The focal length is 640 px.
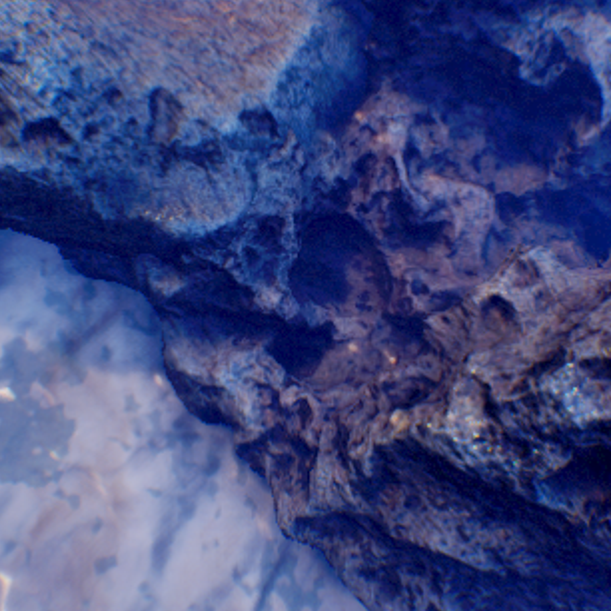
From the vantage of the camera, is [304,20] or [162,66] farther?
[304,20]

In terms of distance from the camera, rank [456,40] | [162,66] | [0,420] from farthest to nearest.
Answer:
[0,420] > [456,40] > [162,66]

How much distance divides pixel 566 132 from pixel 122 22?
3.17m

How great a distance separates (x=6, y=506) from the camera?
4.31 m

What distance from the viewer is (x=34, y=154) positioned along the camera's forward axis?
3525 millimetres

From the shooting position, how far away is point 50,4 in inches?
140

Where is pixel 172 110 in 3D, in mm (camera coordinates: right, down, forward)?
(-821, -1214, 3822)

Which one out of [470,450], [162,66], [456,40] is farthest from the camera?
[456,40]

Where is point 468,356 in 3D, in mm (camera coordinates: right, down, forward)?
(868, 253, 3483)

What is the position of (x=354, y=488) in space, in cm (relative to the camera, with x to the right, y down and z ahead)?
(28, 104, 387)

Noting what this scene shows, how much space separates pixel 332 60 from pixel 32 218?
90.1 inches

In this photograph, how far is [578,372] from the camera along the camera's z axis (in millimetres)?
3021

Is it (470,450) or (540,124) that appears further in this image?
(540,124)

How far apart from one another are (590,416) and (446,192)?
2085mm

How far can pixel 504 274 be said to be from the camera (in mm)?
3724

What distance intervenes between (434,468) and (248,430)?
4.58 ft

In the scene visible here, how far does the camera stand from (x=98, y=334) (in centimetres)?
486

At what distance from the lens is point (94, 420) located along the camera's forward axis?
15.2 ft

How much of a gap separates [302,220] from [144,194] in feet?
3.86

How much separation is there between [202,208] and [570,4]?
110 inches

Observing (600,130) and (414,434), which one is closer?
(414,434)

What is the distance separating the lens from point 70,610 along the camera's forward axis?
4.20m

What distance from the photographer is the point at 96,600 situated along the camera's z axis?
427 cm
